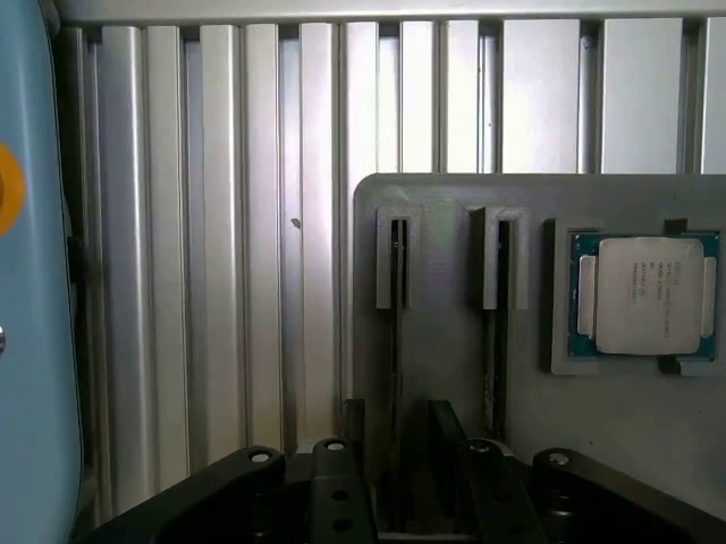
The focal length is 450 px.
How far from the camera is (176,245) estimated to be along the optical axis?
0.601ft

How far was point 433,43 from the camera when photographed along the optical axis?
17.6cm

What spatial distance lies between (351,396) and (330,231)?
68mm

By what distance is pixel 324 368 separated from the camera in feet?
0.60

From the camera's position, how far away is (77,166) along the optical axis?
0.18m

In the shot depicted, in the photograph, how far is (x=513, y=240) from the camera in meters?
0.15

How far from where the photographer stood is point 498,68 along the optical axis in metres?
0.18

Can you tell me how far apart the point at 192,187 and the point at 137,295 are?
50 mm

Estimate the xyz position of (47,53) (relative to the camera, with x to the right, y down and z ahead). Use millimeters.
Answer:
(-105, -74, 147)

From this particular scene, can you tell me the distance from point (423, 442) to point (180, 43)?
0.19m

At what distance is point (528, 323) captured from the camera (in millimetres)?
173

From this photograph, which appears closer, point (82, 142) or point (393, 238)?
point (393, 238)

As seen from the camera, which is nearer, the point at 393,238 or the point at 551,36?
the point at 393,238

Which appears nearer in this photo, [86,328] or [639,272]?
[639,272]

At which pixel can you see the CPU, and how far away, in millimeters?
(644, 295), 158 millimeters

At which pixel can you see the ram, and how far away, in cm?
(396, 295), 15.4 cm

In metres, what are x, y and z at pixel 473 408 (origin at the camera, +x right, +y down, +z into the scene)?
(0.044, 0.052, 0.175)

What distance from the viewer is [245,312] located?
18.5 cm

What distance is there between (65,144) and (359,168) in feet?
0.40

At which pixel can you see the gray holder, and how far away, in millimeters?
[442,340], 174 millimeters
